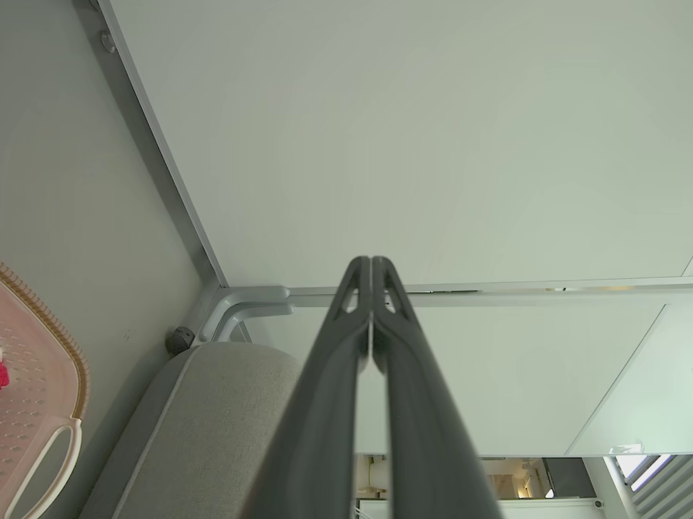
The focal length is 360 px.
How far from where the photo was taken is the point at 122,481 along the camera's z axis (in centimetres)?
54.5

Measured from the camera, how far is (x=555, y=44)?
527 millimetres

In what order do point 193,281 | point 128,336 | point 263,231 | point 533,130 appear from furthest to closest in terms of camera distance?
point 193,281
point 263,231
point 128,336
point 533,130

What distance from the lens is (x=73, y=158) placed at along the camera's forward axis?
57.4 cm

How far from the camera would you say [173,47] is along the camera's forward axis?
1.905 feet

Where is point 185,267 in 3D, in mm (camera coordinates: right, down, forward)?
(-400, 19, 894)

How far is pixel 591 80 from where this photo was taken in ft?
1.819

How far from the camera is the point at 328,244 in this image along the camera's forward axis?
831mm

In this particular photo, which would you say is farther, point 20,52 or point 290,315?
point 290,315

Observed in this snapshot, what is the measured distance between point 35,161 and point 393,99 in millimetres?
565

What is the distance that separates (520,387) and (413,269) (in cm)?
65.6

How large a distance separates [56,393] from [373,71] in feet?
2.082

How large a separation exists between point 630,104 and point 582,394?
99.8cm

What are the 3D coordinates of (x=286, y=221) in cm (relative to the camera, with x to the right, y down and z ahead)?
(-13.3, -8.7, 79.7)

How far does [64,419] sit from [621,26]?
93.0 centimetres

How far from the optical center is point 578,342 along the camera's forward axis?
997mm

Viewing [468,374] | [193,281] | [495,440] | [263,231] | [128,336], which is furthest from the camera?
[495,440]

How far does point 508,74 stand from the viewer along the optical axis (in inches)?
22.19

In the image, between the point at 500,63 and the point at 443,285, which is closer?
the point at 500,63

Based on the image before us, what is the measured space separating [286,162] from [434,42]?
341mm

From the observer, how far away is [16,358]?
41.1 cm

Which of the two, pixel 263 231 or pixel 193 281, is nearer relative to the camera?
pixel 263 231

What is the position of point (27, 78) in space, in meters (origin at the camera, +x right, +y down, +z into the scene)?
(-0.462, -0.262, 0.495)
